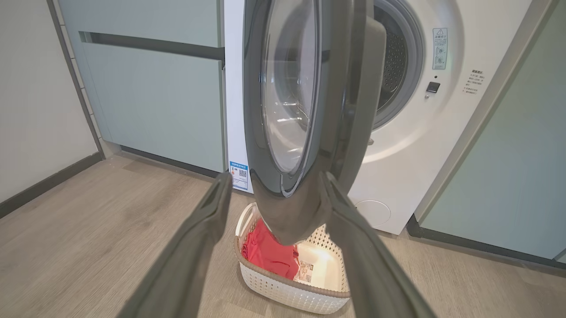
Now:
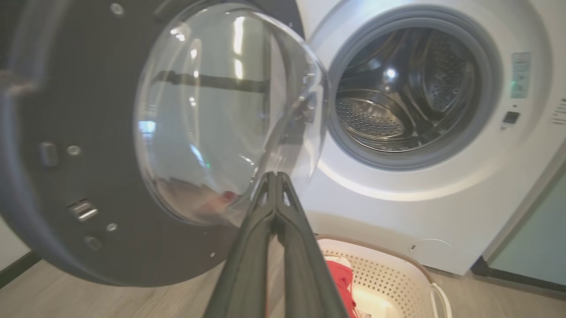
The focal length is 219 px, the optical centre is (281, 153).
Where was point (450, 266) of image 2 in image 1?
[388, 226]
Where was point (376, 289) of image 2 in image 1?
[320, 243]
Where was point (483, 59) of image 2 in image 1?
[409, 33]
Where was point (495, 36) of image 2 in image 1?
[418, 13]
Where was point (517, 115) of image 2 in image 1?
[438, 85]
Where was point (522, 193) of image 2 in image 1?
[443, 157]
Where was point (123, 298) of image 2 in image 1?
[82, 251]
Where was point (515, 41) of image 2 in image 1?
[435, 18]
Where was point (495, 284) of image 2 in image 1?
[427, 244]
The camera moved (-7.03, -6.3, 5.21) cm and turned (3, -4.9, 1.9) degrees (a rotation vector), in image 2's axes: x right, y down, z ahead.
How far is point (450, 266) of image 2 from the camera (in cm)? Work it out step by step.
Match in image 1: (388, 226)
Lens distortion: too large to triangulate
Depth by eye ≈ 58.8 cm
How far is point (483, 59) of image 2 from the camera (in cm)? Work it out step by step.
Match in image 1: (409, 33)
Lens distortion: too large to triangulate
Depth by eye ≈ 36.5 cm
